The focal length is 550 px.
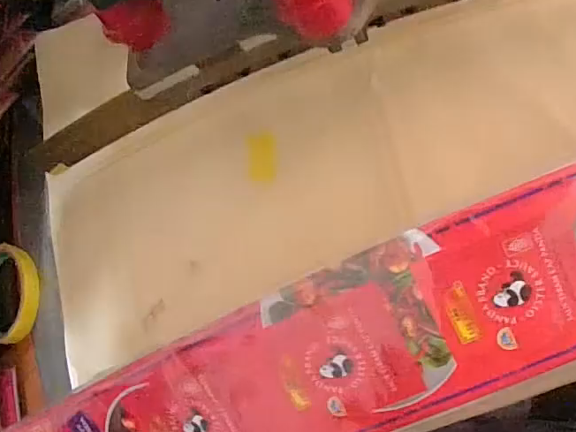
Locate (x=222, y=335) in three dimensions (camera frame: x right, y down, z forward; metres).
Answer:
(-0.040, 0.067, 0.313)

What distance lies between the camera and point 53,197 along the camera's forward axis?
19.01 inches

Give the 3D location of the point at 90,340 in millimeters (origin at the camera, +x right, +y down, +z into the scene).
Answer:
(-174, 95, 430)

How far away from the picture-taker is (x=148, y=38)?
29.8 centimetres

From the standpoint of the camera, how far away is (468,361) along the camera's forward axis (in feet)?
0.905

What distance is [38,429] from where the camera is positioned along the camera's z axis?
357 millimetres

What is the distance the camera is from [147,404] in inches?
13.18

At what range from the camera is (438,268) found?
0.888 ft

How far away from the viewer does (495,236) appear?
0.852 ft

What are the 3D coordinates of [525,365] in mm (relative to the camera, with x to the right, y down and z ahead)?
(127, 82, 267)

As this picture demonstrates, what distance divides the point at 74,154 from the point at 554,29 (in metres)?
0.388

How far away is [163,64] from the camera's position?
0.309m

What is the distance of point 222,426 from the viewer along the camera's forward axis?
1.061 ft
